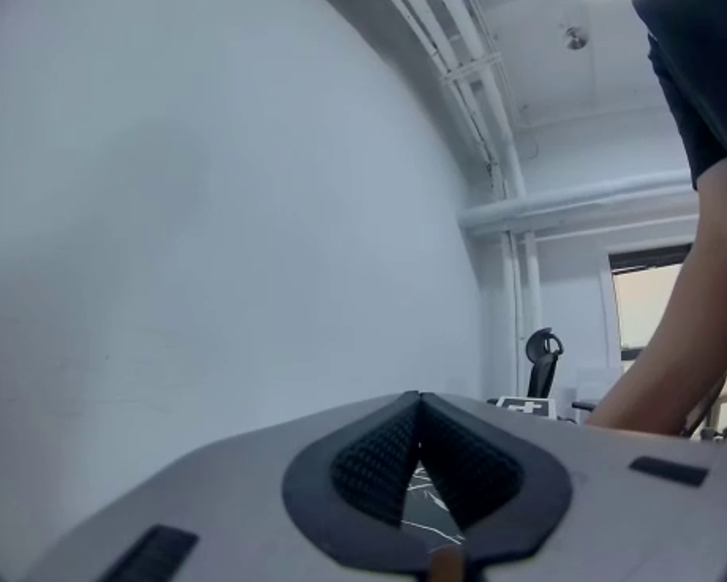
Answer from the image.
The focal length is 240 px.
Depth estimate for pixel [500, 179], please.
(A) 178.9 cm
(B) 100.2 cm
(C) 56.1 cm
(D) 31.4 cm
(A) 178.9 cm
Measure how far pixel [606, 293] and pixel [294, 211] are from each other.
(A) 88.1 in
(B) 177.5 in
(A) 88.1 in
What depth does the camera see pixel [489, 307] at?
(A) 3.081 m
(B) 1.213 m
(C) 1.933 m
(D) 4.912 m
(C) 1.933 m
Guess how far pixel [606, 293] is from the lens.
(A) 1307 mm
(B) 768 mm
(A) 1307 mm
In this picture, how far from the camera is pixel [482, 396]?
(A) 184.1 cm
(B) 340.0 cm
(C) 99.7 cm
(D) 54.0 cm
(A) 184.1 cm
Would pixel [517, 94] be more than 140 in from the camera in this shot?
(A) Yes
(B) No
(B) No
